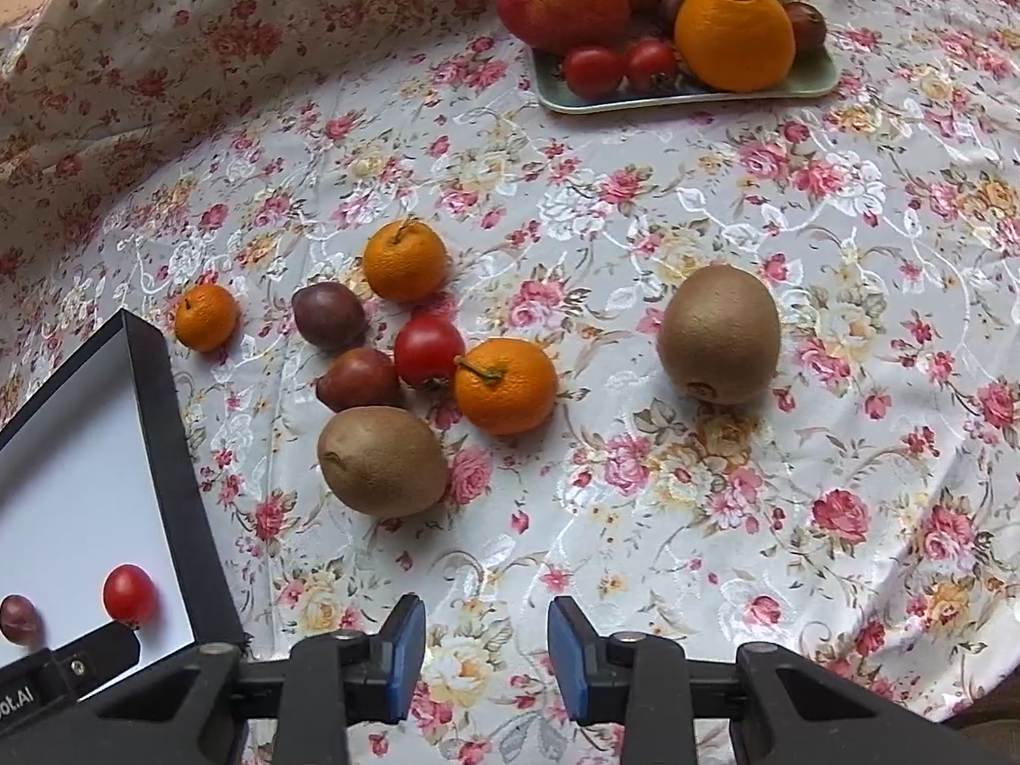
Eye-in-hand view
(1) If a tape measure were stretched from the small orange mandarin at x=504, y=384 to the dark purple oval fruit at x=331, y=319, which way would it unroll in the image, left or right?
Solution: left
(2) If the frame were rotated by two half-turns, where would the dark purple oval fruit at x=331, y=319 sit relative to the small orange mandarin at x=504, y=384, right or left?
Solution: left
